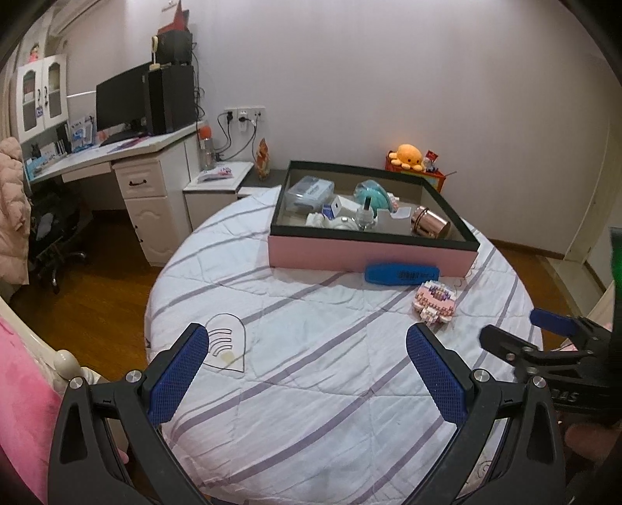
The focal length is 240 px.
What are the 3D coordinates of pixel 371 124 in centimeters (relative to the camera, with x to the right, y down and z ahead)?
(38.2, -75.6, 119.7)

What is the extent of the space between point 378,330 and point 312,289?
3.43 inches

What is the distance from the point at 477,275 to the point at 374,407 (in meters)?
0.263

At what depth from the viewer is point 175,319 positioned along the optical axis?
0.218 metres

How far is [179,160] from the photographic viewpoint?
1.006 m

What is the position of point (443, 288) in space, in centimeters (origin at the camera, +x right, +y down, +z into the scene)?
(16.5, 3.9, 24.9)

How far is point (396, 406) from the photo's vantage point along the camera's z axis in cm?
16.5

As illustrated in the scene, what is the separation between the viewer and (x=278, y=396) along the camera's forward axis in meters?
0.171

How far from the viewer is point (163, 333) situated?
0.672 ft

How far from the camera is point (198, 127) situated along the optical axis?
3.676 feet

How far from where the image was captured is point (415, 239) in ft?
0.860

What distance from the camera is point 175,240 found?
1.125m

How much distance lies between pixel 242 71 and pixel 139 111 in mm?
654

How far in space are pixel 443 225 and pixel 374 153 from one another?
1.162 meters

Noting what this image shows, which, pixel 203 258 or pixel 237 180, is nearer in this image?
pixel 203 258

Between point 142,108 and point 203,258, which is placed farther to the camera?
point 142,108

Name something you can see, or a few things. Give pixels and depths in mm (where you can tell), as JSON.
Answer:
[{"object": "pink toy-brick model", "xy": [435, 301], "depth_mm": 234}, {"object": "monitor", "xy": [124, 97]}, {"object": "copper cup", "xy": [429, 226], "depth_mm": 329}, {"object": "flat blue case", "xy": [401, 274], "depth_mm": 276}]

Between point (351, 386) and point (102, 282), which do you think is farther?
point (102, 282)
